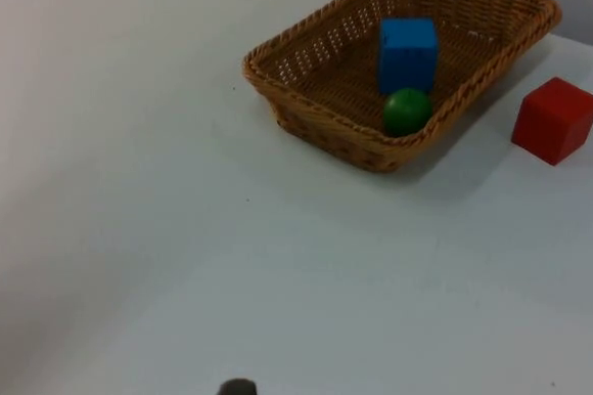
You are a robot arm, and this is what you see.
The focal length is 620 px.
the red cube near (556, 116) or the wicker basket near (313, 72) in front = The red cube.
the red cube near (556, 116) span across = 2.7 in.
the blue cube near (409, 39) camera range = 22.7 in.
